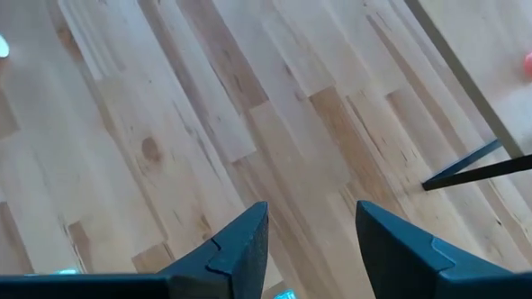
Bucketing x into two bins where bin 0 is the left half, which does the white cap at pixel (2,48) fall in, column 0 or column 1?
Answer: Column 0
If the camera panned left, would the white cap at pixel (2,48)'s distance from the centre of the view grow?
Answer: No
